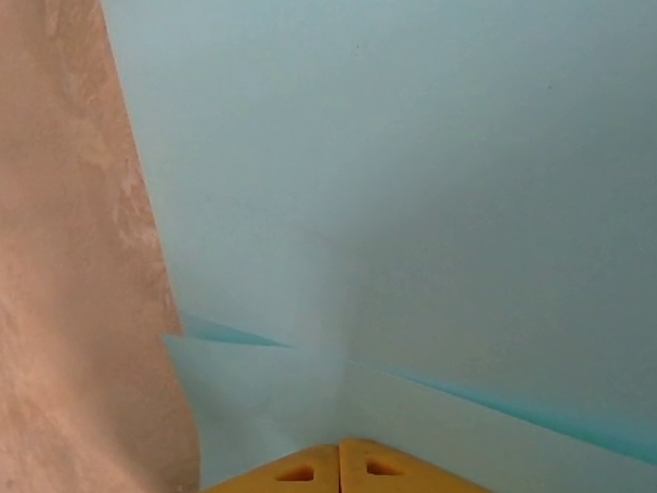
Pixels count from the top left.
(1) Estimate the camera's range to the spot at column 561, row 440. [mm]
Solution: 64 mm
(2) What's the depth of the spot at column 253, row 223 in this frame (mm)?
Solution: 92 mm
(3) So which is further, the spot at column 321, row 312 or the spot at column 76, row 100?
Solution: The spot at column 76, row 100
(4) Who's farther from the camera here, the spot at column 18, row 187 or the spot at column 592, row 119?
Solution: The spot at column 18, row 187
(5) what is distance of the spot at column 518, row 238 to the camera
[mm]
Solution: 61 mm
